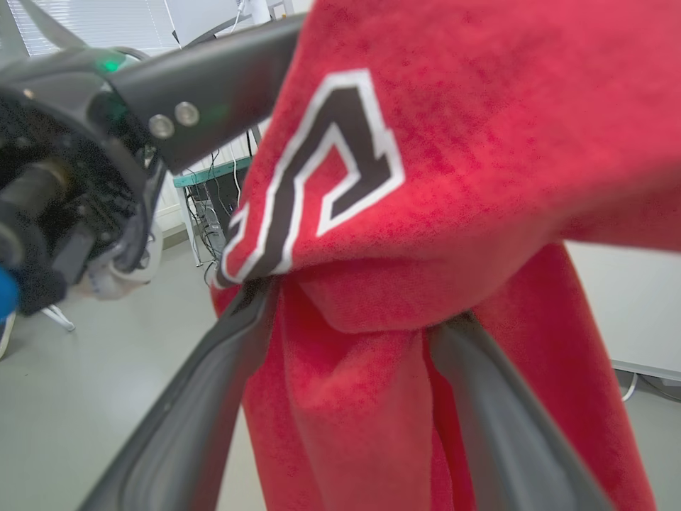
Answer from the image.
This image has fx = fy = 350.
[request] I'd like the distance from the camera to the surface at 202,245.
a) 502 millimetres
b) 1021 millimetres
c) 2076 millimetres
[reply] c
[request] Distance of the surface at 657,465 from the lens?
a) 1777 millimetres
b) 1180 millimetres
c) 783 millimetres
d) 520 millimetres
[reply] d
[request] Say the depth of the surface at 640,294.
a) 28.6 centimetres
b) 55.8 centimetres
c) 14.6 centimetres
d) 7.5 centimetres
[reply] b
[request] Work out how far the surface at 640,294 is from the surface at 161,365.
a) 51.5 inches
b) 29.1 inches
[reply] a
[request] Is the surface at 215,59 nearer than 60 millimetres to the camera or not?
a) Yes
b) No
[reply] b
